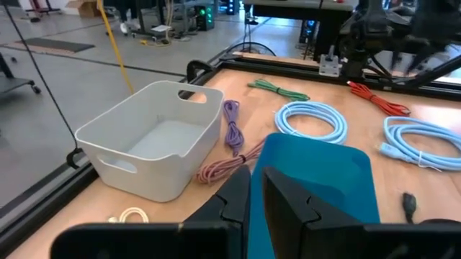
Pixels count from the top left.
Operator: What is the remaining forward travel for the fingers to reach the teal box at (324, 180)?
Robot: 19.0 centimetres
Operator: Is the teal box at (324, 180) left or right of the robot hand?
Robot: right
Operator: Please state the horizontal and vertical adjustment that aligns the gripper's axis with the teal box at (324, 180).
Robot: 11.9 centimetres right and 12.1 centimetres down
